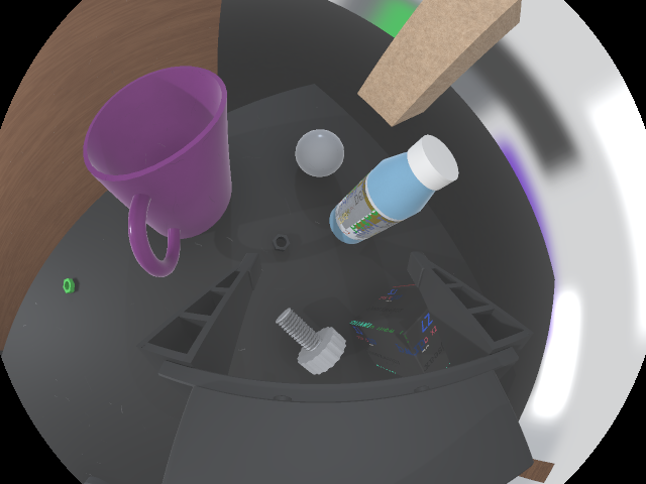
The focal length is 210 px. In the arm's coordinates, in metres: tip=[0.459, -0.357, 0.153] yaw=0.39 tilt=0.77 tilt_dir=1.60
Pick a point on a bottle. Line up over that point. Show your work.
Bottle: pixel (394, 191)
Spot straight below the gripper: (304, 274)
Offset right in the picture ≈ 0.031 m
Offset up in the picture ≈ 0.040 m
Picture right, in the arm's axes = (cos(yaw), sin(yaw)) = (cos(0.39), sin(0.39)) = (0.925, 0.380)
Picture up, in the arm's axes = (-sin(yaw), cos(yaw)) = (-0.380, 0.925)
Move = offset right × picture right + offset up × picture up = 0.031 × (0.925, 0.380) + 0.040 × (-0.380, 0.925) = (0.013, 0.049) m
Goal = tip + move = (0.459, -0.357) + (0.013, 0.049) = (0.472, -0.308) m
Length of the move = √(0.013² + 0.049²) = 0.051 m
Already lined up (within 0.02 m)? 0.051 ≥ 0.02, so no
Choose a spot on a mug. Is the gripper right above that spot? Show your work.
Mug: pixel (150, 139)
Spot straight below the gripper: (304, 274)
Offset right in the picture ≈ -0.145 m
Offset up in the picture ≈ 0.093 m
Picture right, in the arm's axes = (cos(yaw), sin(yaw)) = (cos(0.39), sin(0.39)) = (0.925, 0.380)
Picture up, in the arm's axes = (-sin(yaw), cos(yaw)) = (-0.380, 0.925)
Move = offset right × picture right + offset up × picture up = -0.145 × (0.925, 0.380) + 0.093 × (-0.380, 0.925) = (-0.169, 0.031) m
Goal = tip + move = (0.459, -0.357) + (-0.169, 0.031) = (0.290, -0.326) m
Length of the move = √((-0.169)² + 0.031²) = 0.172 m
Lined up (within 0.02 m)? 0.172 ≥ 0.02, so no
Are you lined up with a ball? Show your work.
Ball: pixel (319, 152)
Spot straight below the gripper: (304, 274)
Offset right in the picture ≈ 0.001 m
Offset up in the picture ≈ 0.097 m
Picture right, in the arm's axes = (cos(yaw), sin(yaw)) = (cos(0.39), sin(0.39)) = (0.925, 0.380)
Picture up, in the arm's axes = (-sin(yaw), cos(yaw)) = (-0.380, 0.925)
Move = offset right × picture right + offset up × picture up = 0.001 × (0.925, 0.380) + 0.097 × (-0.380, 0.925) = (-0.036, 0.090) m
Goal = tip + move = (0.459, -0.357) + (-0.036, 0.090) = (0.423, -0.267) m
Length of the move = √((-0.036)² + 0.090²) = 0.097 m
Lined up (within 0.02 m)? 0.097 ≥ 0.02, so no
